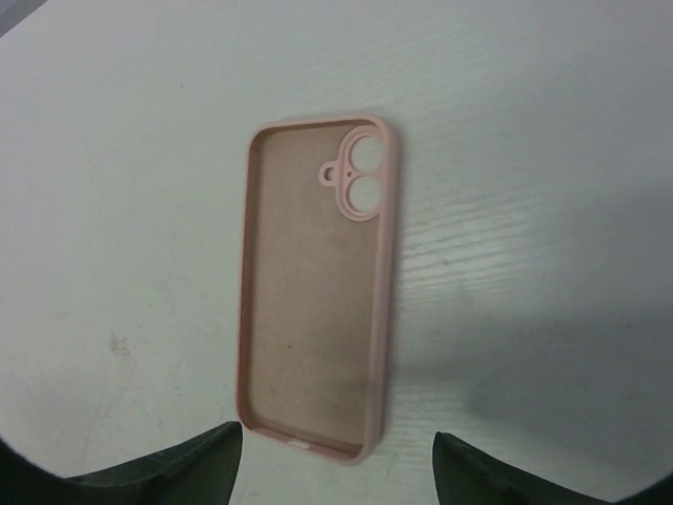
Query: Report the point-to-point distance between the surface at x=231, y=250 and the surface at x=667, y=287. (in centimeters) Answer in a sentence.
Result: In the real scene, the surface at x=231, y=250 and the surface at x=667, y=287 are separated by 17.6 centimeters, point to point.
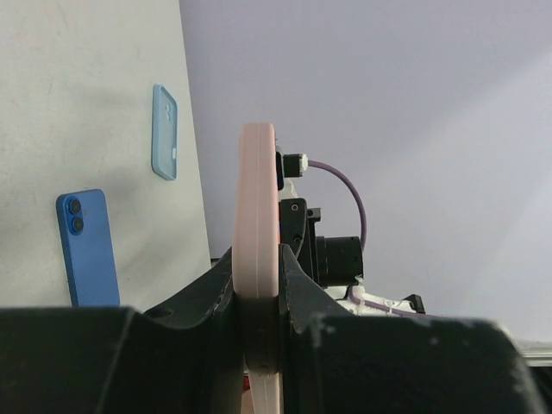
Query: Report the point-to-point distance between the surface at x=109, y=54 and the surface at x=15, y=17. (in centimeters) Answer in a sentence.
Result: In the real scene, the surface at x=109, y=54 and the surface at x=15, y=17 are separated by 14.3 centimeters, point to point.
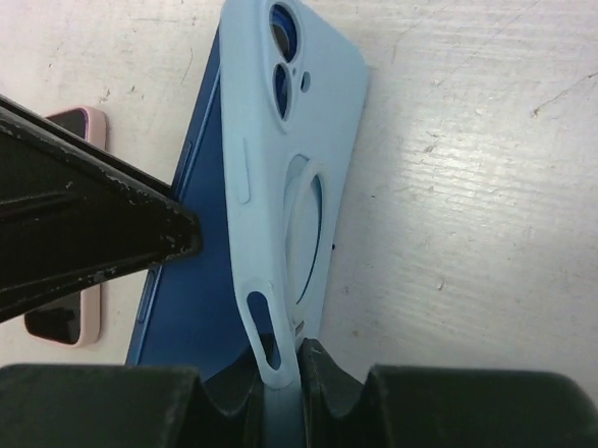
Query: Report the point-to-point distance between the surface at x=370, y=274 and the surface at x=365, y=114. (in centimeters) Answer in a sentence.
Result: In the real scene, the surface at x=370, y=274 and the surface at x=365, y=114 are separated by 6.2 centimeters, point to point.
